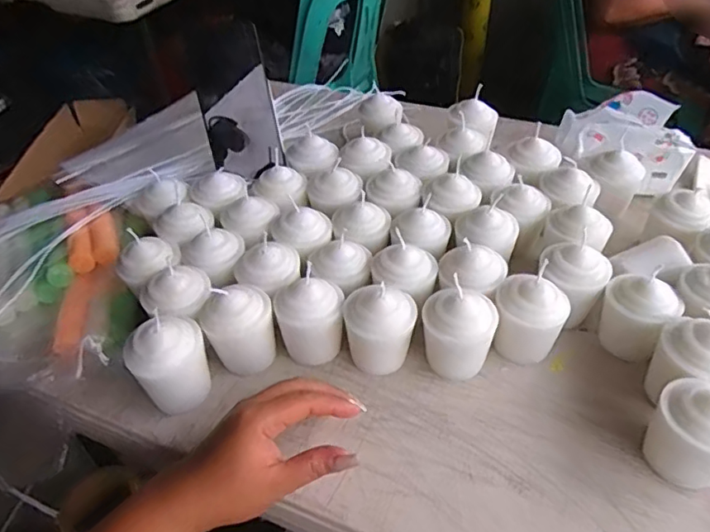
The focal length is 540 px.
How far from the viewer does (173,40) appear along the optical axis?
1449mm

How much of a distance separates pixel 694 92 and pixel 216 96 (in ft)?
3.940

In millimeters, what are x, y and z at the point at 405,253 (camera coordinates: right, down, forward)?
(43, -11, 470)

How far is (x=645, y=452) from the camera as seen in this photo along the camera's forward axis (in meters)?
0.396

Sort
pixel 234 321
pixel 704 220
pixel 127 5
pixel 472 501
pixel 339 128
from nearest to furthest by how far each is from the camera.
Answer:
1. pixel 472 501
2. pixel 234 321
3. pixel 704 220
4. pixel 339 128
5. pixel 127 5

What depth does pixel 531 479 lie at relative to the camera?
1.283 ft

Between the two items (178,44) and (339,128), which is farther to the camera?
(178,44)

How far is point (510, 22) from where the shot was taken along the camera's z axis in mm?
2035

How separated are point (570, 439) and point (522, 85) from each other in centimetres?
194.9

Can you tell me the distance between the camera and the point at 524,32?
203.7 cm

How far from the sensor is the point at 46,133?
159.2 centimetres

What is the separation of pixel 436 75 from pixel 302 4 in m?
0.753

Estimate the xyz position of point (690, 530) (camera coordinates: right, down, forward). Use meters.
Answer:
(0.219, 0.173, 0.357)

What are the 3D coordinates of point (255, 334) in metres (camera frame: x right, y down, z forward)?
(-0.080, 0.055, 0.436)

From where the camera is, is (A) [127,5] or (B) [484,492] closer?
(B) [484,492]

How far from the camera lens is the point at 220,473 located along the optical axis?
13.73 inches

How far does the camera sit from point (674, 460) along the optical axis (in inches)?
14.99

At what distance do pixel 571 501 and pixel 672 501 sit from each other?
0.067 m

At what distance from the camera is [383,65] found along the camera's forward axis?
1.994 meters

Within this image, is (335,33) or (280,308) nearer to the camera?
(280,308)

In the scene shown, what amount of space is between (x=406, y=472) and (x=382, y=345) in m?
0.094

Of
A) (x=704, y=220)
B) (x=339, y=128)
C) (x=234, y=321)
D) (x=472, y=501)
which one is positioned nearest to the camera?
(x=472, y=501)

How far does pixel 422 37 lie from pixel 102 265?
5.488 feet
